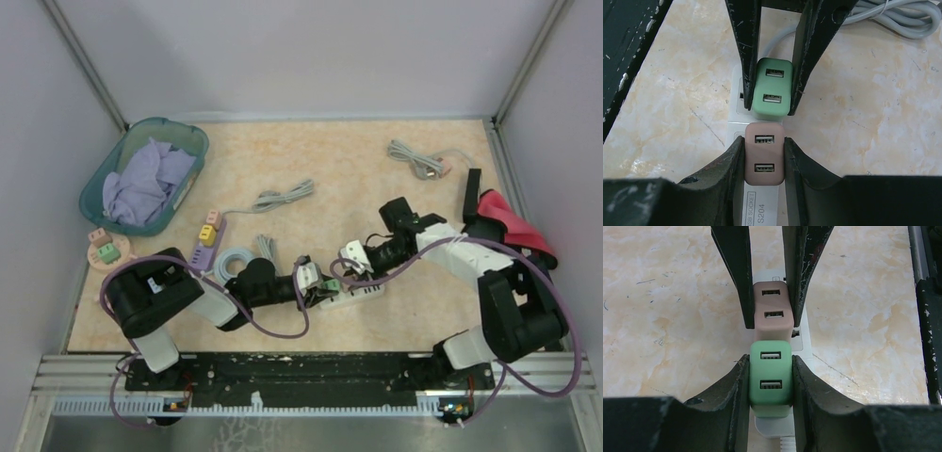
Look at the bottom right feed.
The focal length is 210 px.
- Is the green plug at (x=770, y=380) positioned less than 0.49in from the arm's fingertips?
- no
